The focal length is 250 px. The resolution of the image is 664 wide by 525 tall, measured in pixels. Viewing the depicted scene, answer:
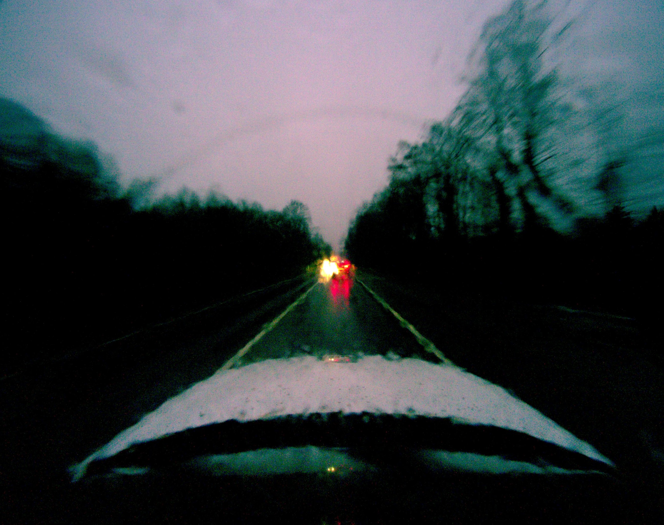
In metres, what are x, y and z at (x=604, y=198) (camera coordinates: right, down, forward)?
(15.80, -3.65, 14.62)

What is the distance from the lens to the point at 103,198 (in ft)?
50.2

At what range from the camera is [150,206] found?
22.2 meters

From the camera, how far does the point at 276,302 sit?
10011mm

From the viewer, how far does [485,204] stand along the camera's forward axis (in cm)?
1541

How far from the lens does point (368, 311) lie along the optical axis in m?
7.66

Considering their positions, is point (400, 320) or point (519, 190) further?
point (519, 190)

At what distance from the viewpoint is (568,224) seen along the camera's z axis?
12875 millimetres

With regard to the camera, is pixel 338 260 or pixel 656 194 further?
pixel 338 260

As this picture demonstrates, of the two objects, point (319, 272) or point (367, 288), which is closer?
point (367, 288)

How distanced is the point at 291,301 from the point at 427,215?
23.9 meters

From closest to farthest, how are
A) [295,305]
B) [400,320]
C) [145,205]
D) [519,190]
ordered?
[400,320], [295,305], [519,190], [145,205]

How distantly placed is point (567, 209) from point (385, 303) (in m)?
10.7

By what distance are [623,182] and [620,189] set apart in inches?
20.1

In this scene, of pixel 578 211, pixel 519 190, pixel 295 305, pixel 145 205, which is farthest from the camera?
pixel 145 205

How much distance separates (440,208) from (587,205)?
11.9 meters

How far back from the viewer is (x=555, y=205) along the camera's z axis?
12.5 m

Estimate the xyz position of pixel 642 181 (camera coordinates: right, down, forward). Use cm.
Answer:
(1641, -420, 1331)

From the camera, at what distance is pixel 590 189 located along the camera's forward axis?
12.9 meters

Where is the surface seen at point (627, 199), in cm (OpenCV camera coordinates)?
(1639, -345, 1402)

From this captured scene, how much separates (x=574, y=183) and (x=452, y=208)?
10.2m

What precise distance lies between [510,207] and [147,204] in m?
28.2

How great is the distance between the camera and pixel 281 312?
24.6ft
